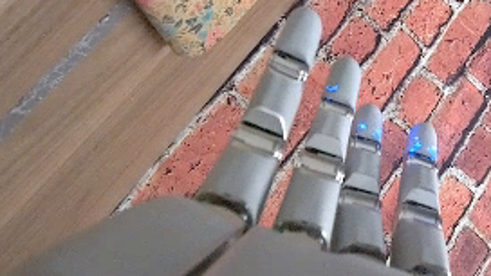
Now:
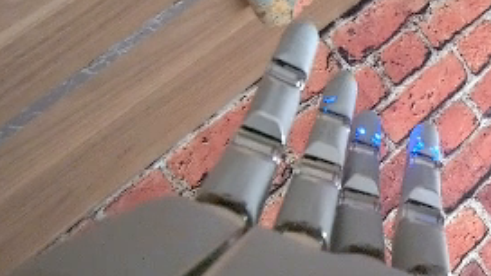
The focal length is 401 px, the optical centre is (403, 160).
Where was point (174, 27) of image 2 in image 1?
[106, 49]
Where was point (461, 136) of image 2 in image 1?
[427, 108]
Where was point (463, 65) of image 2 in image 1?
[415, 41]
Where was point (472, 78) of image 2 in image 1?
[426, 51]
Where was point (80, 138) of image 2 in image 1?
[28, 189]
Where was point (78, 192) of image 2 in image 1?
[41, 252]
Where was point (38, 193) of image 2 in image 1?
out of view
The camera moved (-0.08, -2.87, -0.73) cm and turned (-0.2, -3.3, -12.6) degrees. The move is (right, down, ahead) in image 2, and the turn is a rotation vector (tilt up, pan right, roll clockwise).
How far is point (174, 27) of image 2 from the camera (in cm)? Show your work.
Match in image 1: (106, 49)
Lens distortion: small, but non-square pixels can throw off triangulation
Depth ≈ 36.2 cm
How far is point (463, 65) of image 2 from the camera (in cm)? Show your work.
Match in image 1: (415, 41)
Lens distortion: small, but non-square pixels can throw off triangulation
Depth ≈ 70.4 cm
